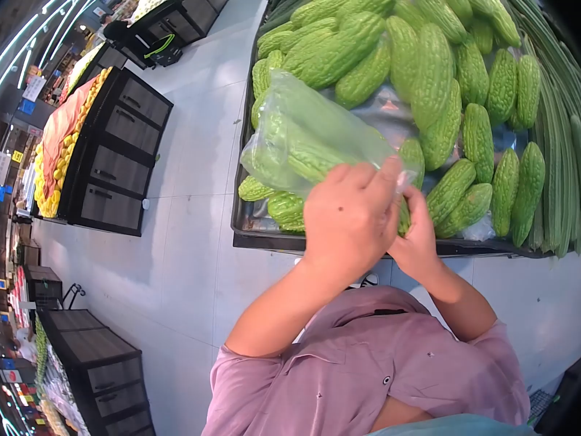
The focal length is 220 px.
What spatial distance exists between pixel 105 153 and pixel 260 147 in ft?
6.099

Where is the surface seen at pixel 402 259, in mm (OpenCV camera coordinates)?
(140, 51, 251)

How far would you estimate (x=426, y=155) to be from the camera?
0.349 m

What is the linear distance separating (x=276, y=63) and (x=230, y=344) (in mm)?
675

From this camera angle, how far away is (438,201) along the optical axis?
0.353 metres

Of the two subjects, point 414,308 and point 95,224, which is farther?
point 95,224

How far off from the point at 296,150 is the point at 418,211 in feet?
0.591

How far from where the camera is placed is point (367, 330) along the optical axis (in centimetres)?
27.6

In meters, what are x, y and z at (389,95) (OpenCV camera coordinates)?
(0.208, -0.251, 0.379)

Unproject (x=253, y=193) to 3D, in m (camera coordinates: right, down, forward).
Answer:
(-0.081, -0.054, 0.481)

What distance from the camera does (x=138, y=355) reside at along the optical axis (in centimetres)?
148.6

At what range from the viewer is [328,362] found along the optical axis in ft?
0.738

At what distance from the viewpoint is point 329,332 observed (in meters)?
0.300

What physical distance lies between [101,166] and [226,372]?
6.434 ft

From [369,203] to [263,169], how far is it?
24.4 cm

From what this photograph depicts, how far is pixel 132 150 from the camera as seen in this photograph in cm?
165.6

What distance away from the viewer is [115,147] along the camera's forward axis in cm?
147.6

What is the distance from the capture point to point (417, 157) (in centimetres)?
34.7

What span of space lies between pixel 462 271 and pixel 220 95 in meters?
2.477
